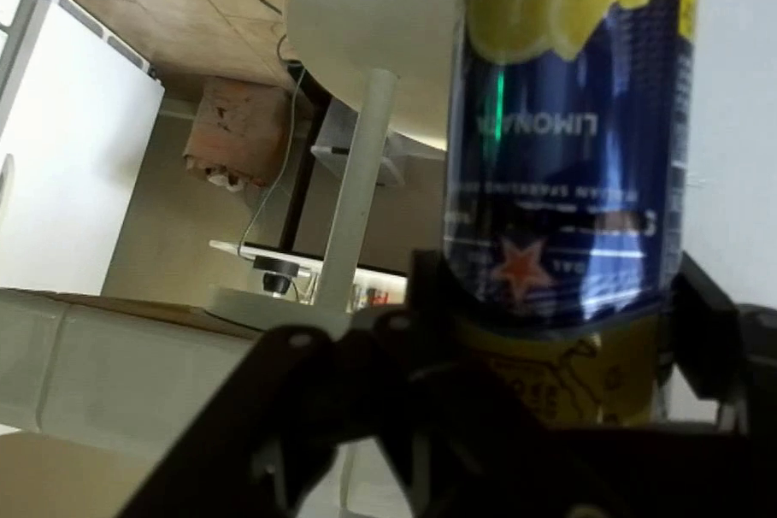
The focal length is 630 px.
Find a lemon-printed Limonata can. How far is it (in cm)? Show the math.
Position in the image: (571, 83)
Edges: (449, 154), (684, 169)
Apparent span = sqrt((684 - 449)^2 + (169 - 154)^2) = 235 px
Real span: about 5.1 cm
Depth = focal length * real span / apparent span = 630 * 5.1 / 235 = 13.7 cm
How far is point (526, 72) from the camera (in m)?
0.128
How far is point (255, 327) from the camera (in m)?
0.409
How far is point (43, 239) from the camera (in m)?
2.381
